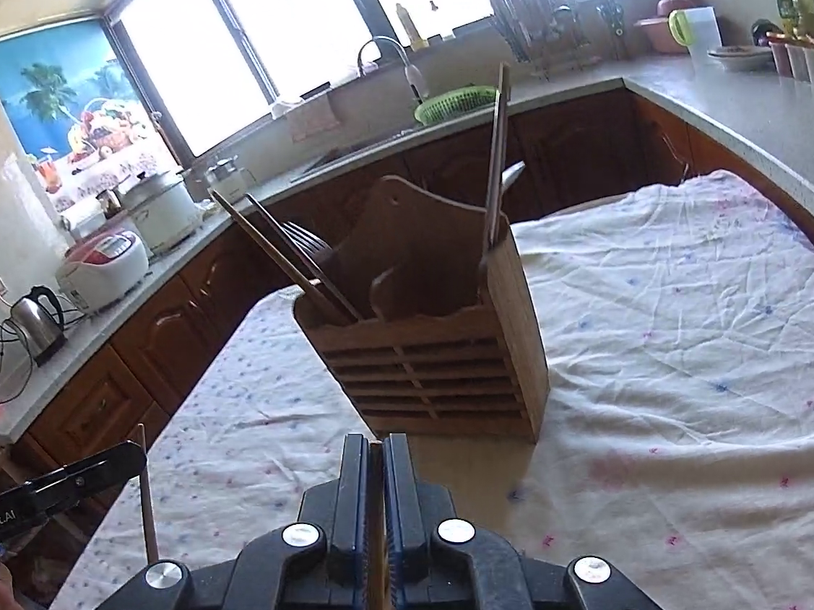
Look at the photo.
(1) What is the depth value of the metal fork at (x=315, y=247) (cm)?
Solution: 34
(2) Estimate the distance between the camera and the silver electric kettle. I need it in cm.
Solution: 117
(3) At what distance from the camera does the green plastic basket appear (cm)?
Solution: 124
